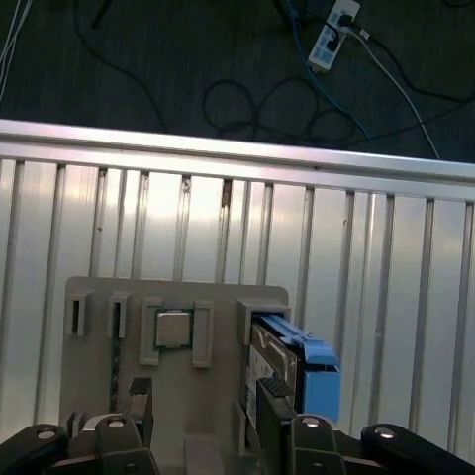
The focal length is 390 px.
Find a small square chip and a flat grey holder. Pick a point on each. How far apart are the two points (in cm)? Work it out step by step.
Small square chip: at (172, 330), depth ~ 35.4 cm
Flat grey holder: at (92, 395), depth ~ 36.0 cm
Difference in the image plane ~ 9.7 cm
Depth difference = 36.0 - 35.4 = 0.6 cm
Total distance = sqrt(difference in the image plane**2 + depth difference**2) = sqrt(9.7**2 + 0.6**2) = 9.7 cm
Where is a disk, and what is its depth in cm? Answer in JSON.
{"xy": [283, 360], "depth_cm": 24.2}
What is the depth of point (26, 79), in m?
1.214
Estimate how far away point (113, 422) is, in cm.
11.6
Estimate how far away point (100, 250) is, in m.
0.374
